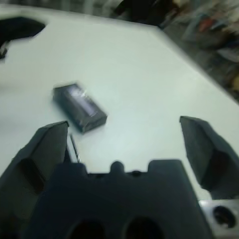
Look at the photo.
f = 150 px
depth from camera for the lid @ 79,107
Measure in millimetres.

283

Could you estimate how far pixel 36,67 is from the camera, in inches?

14.8

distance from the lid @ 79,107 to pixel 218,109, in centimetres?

40.9

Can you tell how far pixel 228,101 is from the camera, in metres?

0.499

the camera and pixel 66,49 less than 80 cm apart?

yes

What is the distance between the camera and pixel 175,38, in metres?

3.548

